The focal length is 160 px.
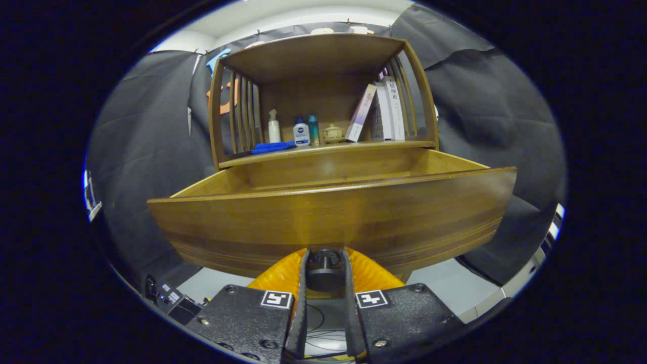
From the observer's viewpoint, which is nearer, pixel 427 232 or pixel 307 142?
pixel 427 232

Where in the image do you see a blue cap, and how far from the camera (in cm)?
(300, 121), 60.2 cm

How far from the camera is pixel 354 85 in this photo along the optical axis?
1.918ft

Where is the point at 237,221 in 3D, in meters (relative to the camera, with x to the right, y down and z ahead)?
(-0.089, 0.042, 0.139)

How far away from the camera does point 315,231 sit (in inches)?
5.53

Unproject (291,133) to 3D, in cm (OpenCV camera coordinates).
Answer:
(-15.7, -25.0, 65.4)

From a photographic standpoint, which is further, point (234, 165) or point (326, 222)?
point (234, 165)

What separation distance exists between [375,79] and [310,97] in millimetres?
318

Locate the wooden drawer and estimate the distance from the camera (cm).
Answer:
[333,217], 13.5 cm

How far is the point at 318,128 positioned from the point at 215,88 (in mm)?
458

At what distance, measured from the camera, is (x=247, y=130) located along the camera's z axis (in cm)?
50.4

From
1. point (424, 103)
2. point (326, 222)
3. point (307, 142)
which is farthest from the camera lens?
point (307, 142)

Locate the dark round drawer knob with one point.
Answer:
(324, 262)

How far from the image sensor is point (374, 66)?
1.536ft

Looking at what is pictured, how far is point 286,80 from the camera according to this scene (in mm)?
569

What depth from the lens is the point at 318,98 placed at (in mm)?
607

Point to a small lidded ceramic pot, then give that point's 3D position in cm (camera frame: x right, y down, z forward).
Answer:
(332, 133), at (1.6, -21.7, 57.8)

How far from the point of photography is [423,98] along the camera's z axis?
30.5cm

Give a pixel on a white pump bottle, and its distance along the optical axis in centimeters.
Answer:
[274,128], 60.1 centimeters

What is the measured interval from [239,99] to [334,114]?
0.392 m

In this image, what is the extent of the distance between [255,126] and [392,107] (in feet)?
1.669

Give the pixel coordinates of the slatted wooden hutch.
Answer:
[313,55]

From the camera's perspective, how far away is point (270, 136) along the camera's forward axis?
0.610 m
